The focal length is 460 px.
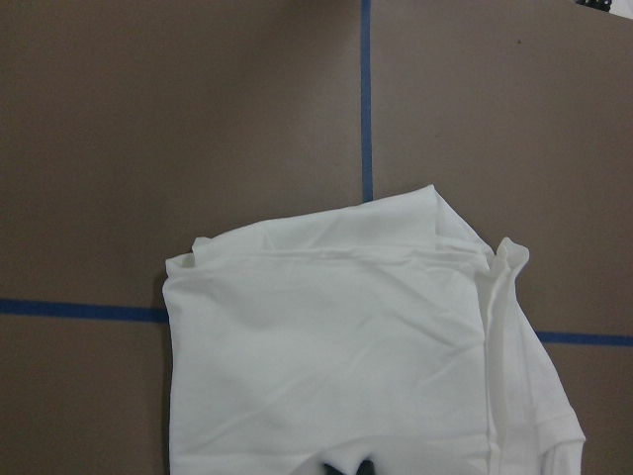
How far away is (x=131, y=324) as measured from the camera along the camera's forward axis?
0.335 metres

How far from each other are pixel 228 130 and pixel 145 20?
4.89 inches

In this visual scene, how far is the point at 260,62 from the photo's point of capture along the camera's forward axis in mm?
423

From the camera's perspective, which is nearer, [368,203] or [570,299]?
[368,203]

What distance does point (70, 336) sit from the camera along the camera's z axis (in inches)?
12.70

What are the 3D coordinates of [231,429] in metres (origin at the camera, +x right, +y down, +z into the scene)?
(-0.060, 0.134, 0.326)

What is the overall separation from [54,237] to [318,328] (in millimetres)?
208

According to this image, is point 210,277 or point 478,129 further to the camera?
point 478,129

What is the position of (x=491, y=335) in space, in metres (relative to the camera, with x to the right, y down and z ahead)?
(0.153, 0.084, 0.405)

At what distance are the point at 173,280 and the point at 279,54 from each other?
232mm

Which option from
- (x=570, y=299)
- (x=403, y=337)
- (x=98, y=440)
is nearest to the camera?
(x=98, y=440)

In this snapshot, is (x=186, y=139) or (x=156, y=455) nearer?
(x=156, y=455)

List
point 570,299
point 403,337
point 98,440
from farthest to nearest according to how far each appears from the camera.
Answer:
point 570,299 → point 403,337 → point 98,440

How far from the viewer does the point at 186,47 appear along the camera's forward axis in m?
0.407

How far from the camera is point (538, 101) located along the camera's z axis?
0.503 metres

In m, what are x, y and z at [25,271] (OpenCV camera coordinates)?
(-0.207, 0.022, 0.326)

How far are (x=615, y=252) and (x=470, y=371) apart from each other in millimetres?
221

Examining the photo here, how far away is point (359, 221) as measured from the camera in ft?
1.313

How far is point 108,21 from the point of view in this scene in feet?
1.295

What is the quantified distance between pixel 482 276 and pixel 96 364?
1.069 ft

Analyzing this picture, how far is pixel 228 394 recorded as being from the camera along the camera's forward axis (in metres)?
0.331

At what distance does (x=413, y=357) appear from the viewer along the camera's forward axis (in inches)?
14.91

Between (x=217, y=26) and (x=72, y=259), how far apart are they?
0.243m
